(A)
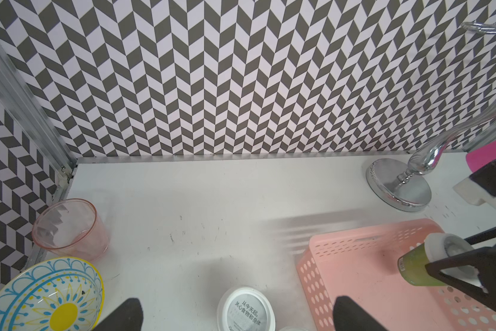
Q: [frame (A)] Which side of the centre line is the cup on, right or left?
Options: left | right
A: left
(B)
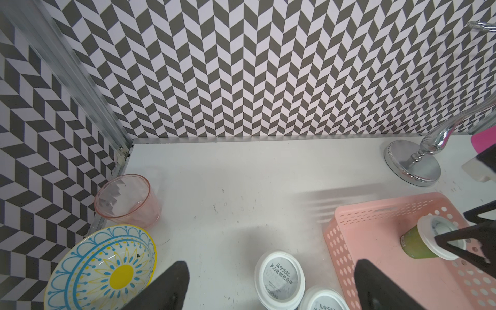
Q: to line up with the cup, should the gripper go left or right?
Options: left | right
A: left
